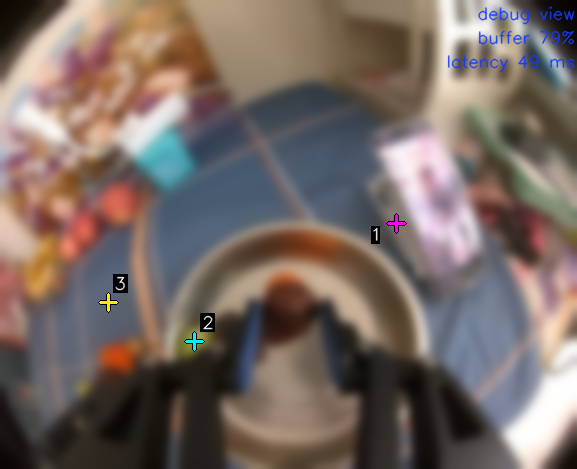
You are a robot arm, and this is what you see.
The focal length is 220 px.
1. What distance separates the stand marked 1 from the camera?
roughly 20.7 centimetres
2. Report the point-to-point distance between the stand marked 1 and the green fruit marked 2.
roughly 22.5 centimetres
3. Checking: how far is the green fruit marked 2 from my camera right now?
roughly 17.4 centimetres
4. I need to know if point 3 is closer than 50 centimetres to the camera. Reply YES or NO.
YES
